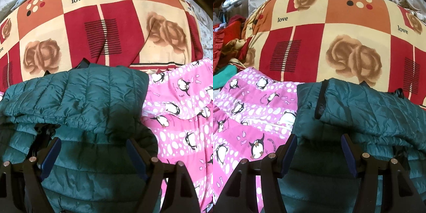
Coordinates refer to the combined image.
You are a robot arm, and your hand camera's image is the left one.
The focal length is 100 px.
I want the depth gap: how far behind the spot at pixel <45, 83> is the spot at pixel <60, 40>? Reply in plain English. About 63mm.
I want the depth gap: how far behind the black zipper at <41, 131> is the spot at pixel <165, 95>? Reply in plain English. About 98mm.
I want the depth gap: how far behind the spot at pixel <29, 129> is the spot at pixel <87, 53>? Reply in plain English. About 117mm.
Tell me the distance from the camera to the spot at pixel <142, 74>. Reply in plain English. Estimated at 225mm.
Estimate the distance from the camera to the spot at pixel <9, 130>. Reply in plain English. It's about 165mm away.
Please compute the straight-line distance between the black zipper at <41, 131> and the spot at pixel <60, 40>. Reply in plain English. The distance is about 306mm.
